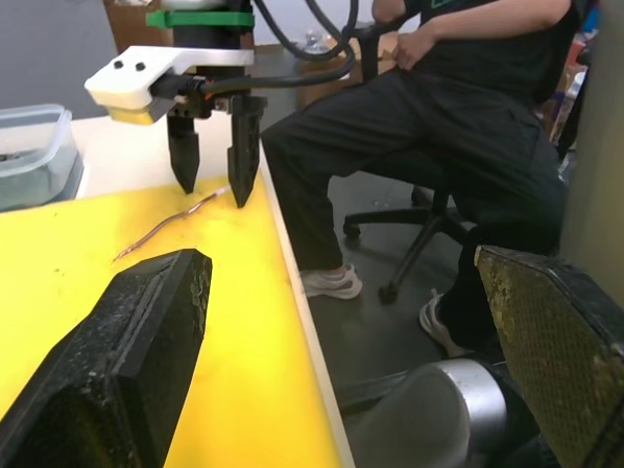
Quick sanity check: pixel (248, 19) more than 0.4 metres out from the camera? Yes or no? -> No
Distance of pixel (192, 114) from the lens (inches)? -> ~11.3 inches
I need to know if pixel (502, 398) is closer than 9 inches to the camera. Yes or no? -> No
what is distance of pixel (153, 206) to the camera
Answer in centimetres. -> ~33.7 centimetres
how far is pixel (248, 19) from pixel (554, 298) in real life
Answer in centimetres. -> ~27.9 centimetres
